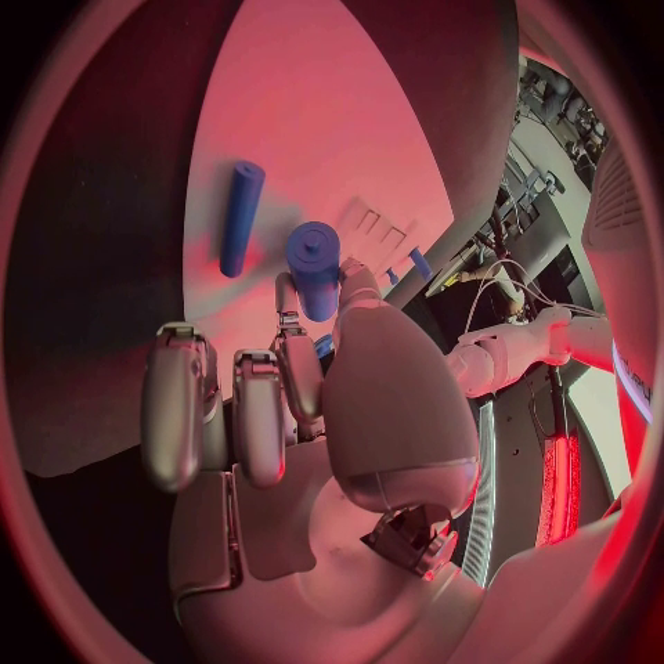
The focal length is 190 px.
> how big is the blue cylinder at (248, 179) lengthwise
It's 4.7 centimeters long.
